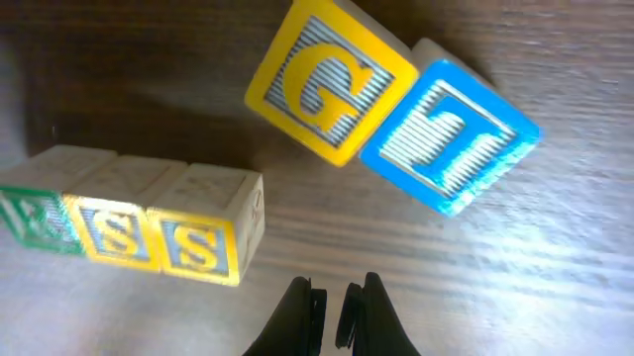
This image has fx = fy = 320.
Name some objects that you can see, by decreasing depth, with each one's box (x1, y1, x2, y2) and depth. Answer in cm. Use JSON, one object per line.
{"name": "yellow letter block", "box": [66, 156, 187, 272], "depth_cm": 10.6}
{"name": "yellow letter block", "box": [148, 164, 264, 286], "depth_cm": 10.0}
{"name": "blue letter block", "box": [361, 57, 541, 216], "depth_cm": 7.3}
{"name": "yellow letter block", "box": [246, 0, 419, 166], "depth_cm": 7.1}

